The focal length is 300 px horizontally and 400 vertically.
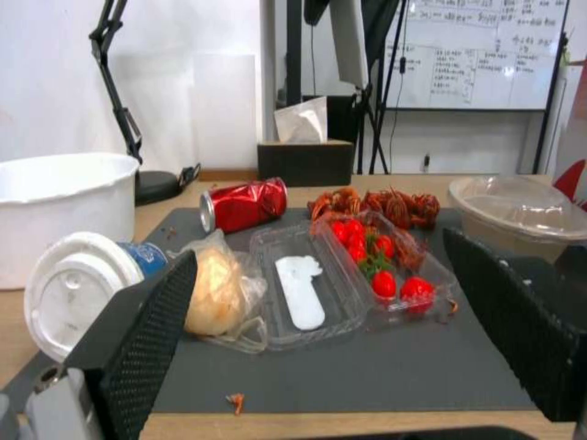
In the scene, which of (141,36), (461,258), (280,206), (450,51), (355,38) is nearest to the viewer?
(461,258)

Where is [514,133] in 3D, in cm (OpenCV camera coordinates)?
(212.3, -63.8, 279.8)

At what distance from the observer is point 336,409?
225 millimetres

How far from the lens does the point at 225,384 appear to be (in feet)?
0.802

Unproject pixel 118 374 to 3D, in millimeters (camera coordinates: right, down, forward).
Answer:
(-39, 26, 68)

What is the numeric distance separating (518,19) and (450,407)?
9.827ft

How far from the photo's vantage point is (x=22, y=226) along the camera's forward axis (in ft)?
1.085

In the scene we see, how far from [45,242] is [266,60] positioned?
59.7cm

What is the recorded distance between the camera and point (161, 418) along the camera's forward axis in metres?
0.220

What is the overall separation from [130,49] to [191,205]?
14.72 inches

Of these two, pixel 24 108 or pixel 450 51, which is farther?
pixel 450 51

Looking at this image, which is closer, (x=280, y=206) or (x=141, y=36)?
(x=280, y=206)

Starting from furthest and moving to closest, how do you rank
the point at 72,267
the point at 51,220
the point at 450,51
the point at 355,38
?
the point at 450,51, the point at 355,38, the point at 51,220, the point at 72,267

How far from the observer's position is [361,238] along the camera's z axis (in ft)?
1.334

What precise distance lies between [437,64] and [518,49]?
2.209ft

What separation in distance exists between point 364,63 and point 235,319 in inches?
44.61

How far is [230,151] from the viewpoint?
0.765 metres

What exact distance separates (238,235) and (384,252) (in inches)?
9.12

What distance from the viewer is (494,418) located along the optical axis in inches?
8.43

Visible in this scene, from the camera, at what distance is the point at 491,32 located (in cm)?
234.4

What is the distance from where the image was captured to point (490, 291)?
93 mm

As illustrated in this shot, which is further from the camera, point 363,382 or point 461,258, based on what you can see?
point 363,382

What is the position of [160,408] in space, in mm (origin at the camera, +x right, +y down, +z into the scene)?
(-100, 106, 227)
